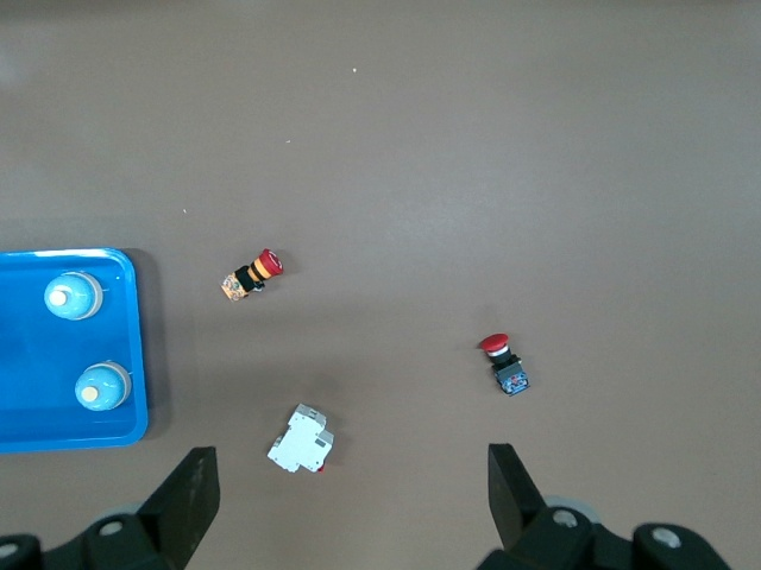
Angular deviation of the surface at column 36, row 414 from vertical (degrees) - 87°
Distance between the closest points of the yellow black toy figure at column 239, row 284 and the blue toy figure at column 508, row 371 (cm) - 28.1 centimetres
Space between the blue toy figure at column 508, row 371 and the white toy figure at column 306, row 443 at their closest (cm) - 22.8 centimetres
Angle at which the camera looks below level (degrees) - 86°
